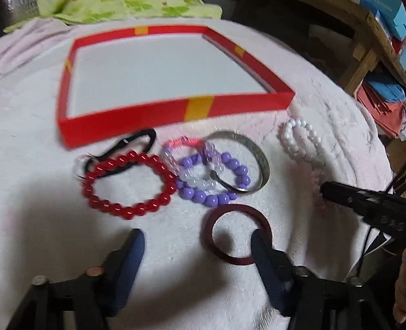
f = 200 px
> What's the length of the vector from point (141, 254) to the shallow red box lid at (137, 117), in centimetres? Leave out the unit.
11.0
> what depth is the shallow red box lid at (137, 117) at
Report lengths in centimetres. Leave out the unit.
16.0
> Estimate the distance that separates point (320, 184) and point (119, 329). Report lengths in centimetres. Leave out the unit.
22.0
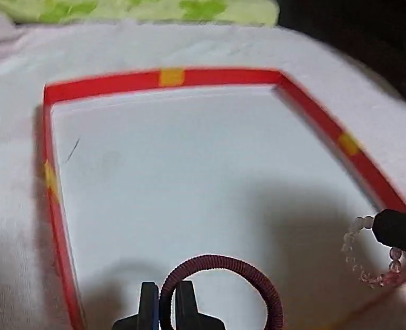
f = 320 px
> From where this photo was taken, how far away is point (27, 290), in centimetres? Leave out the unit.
16.3
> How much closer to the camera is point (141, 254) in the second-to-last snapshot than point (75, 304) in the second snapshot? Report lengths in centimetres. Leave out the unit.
4.5
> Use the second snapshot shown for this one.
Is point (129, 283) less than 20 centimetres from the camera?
yep
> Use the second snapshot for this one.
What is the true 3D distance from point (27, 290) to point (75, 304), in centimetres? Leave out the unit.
4.2
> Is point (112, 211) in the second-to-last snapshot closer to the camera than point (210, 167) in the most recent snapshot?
yep
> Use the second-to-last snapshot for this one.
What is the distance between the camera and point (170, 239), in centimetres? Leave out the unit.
12.9
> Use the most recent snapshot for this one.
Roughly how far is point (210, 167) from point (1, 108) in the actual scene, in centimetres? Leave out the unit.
22.7
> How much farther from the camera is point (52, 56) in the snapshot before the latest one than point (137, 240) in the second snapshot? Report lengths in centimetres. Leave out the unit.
8.6
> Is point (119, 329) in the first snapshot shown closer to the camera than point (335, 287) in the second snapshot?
yep
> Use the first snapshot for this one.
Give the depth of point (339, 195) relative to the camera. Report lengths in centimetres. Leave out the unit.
15.9
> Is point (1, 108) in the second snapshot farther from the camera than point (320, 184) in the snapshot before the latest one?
yep
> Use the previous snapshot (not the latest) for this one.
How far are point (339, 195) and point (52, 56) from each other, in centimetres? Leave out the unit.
52.4
